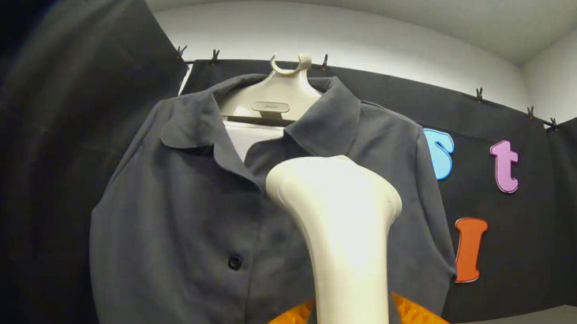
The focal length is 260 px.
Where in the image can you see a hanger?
(275, 94)

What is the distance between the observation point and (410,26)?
81.51 inches

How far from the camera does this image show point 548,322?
0.238 meters

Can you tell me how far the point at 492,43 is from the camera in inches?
71.22

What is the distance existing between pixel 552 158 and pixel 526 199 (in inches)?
17.31

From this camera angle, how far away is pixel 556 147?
86.6 centimetres

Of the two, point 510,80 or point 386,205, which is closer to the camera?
point 386,205

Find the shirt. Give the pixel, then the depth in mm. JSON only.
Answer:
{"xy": [198, 244], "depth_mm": 259}

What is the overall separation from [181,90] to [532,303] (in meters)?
2.252

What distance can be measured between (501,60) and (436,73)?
3.617 ft

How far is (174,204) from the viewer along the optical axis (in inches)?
11.12

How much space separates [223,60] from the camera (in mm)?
1344

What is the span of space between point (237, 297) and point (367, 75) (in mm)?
1231

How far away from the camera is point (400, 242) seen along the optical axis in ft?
0.793

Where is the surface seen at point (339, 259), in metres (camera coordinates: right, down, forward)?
(0.022, 0.053, 0.112)

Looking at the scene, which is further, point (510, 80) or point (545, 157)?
point (510, 80)

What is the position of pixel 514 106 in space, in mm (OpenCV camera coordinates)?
(1995, -688, 1667)

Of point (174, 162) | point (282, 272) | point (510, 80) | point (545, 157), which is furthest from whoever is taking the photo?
point (510, 80)

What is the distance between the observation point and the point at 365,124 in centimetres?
32.1

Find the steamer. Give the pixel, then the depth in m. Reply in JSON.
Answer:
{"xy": [340, 252], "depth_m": 0.115}
